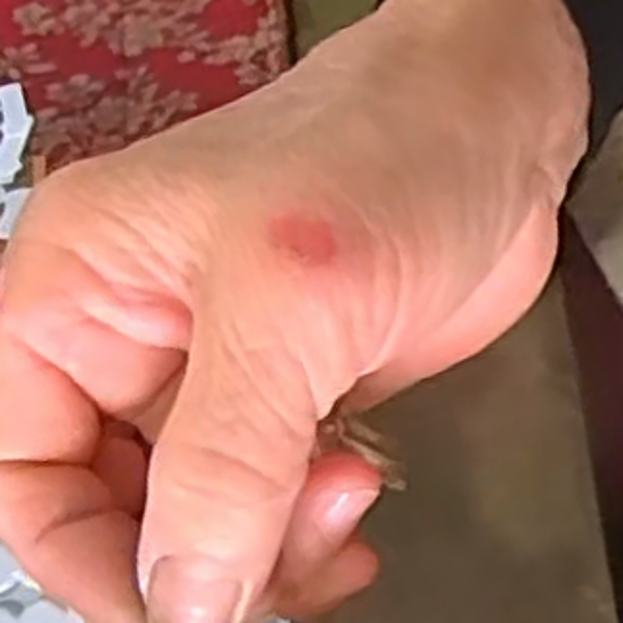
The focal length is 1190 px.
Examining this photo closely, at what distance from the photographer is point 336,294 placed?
16.7 centimetres

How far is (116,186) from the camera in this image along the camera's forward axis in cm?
18.4

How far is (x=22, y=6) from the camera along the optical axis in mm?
353

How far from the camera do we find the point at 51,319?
183 millimetres

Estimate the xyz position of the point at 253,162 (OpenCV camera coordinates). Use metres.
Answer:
(-0.009, -0.022, 0.182)

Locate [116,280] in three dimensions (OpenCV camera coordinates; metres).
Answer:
(-0.030, -0.005, 0.183)

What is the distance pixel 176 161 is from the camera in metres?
0.19

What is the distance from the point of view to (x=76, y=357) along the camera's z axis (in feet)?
0.61

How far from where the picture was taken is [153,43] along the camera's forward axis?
0.35 m

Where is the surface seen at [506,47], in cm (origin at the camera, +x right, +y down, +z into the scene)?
(3.1, -4.2, 20.0)

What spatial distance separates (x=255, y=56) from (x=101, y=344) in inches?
6.88

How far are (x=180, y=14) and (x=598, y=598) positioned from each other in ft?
0.65

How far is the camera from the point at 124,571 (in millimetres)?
183

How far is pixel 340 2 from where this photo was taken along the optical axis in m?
0.36

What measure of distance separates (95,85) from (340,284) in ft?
0.65
